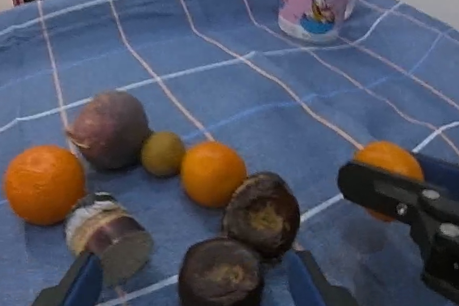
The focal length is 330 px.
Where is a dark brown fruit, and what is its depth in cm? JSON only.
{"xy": [220, 283], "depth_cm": 12.1}
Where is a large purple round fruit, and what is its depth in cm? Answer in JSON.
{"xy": [111, 131], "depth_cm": 17.5}
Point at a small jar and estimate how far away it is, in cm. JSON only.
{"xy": [108, 237], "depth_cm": 12.8}
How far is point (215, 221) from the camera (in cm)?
17.1
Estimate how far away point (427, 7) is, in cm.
70.4
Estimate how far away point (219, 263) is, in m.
0.13
